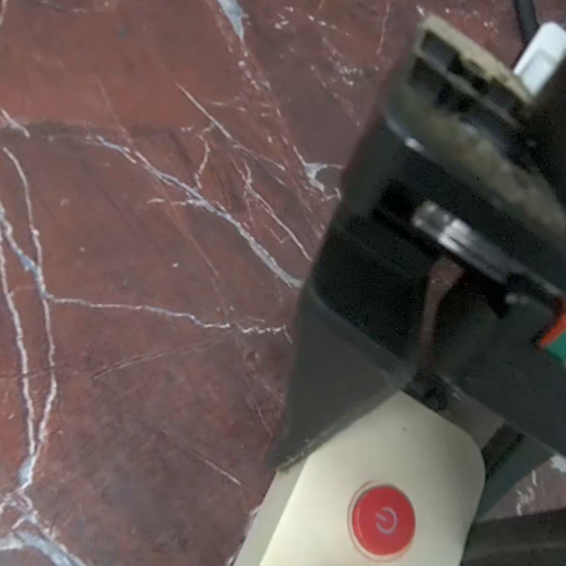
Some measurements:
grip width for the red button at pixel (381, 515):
1.6 cm
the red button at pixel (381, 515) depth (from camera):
14.1 cm
